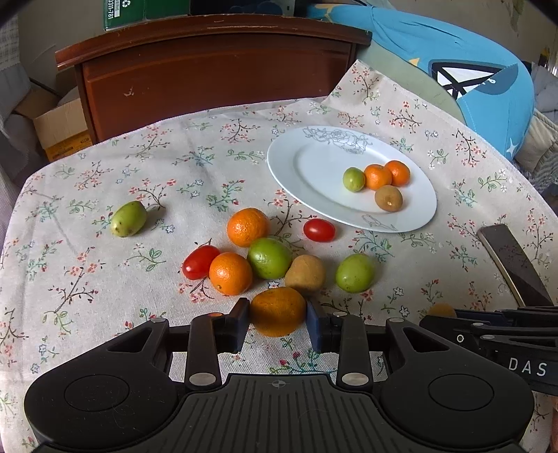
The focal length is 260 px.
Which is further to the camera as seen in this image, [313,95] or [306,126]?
[313,95]

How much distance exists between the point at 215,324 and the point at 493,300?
0.252 meters

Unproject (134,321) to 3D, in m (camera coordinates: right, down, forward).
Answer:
(-0.101, 0.056, 0.155)

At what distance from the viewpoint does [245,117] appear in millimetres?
359

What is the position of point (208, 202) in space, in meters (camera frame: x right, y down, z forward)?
(-0.066, -0.035, 0.234)

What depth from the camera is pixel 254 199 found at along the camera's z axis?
0.247m

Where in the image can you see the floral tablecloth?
(104, 278)

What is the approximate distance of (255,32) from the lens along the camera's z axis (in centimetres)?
28.1

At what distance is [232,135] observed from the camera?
32.2cm

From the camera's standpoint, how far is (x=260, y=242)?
182 mm

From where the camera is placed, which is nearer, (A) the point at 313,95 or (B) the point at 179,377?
(B) the point at 179,377

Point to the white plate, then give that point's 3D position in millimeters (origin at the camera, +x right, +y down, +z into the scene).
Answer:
(314,167), at (39, -82, 285)

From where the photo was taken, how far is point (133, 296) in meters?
0.168

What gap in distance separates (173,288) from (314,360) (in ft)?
0.362

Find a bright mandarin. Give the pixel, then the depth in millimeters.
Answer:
(230, 274), 164 millimeters

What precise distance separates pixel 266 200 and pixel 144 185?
13.5cm

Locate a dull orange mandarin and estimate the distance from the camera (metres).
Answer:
(278,311), 0.137 metres

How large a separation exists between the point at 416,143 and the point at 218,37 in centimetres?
32.8

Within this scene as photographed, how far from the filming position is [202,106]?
1.125ft

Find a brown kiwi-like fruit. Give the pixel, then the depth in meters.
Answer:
(305, 273), 0.170 meters

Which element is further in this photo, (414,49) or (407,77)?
(407,77)

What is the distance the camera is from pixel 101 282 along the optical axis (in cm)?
17.0

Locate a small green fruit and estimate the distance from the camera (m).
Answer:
(353, 178), 0.251 m
